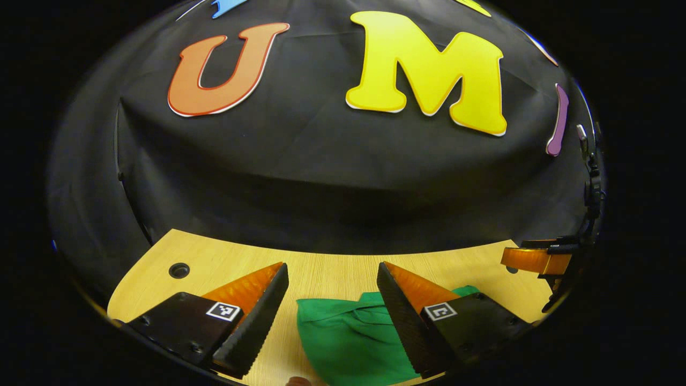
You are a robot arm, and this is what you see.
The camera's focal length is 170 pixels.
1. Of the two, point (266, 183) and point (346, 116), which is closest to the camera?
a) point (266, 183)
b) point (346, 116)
b
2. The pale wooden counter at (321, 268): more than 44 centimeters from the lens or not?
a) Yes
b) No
b
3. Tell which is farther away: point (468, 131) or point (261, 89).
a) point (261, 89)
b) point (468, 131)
b
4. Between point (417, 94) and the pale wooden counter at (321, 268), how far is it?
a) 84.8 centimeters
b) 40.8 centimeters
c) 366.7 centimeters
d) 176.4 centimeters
b
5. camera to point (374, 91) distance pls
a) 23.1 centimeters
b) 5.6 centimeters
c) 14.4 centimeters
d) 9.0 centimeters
a
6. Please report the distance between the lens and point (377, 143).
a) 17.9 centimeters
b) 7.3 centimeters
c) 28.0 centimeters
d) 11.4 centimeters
c
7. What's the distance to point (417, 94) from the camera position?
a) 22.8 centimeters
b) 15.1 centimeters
a
